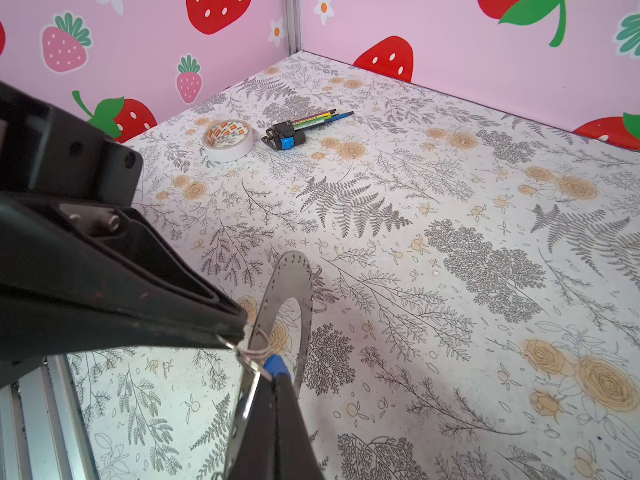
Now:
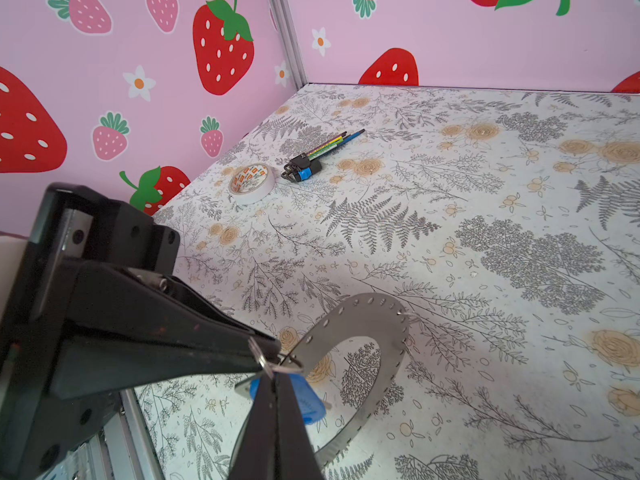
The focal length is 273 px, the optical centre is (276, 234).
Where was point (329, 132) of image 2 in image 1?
[317, 106]
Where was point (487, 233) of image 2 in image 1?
[452, 236]
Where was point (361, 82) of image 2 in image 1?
[356, 63]
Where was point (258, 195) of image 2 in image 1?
[233, 154]
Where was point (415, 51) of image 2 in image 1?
[414, 45]
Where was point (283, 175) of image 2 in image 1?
[263, 139]
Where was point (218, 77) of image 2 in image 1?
[207, 12]
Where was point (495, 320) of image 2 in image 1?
[448, 318]
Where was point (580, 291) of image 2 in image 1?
[522, 303]
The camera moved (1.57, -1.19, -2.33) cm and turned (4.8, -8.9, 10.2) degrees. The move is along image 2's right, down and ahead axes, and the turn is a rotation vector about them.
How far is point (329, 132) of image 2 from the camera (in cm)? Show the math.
Same point in image 1: (317, 106)
Lens distortion: small, but non-square pixels can throw off triangulation
Depth by eye ≈ 57.5 cm
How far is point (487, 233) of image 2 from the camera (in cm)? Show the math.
Same point in image 1: (452, 236)
Lens distortion: small
Without the rotation = (452, 236) rotated by (-4.8, 8.9, -10.2) degrees = (518, 221)
Shift in x = 518 − 487 = 31 px
Pixels from centre = 518 − 276 = 242 px
Depth = (focal length × move right − pixels from centre × move ahead) / shift = (273 × 1.57 − 242 × (-2.33)) / 31 = (428.61 − (-563.86)) / 31 = 992.47 / 31 = 32.0 cm
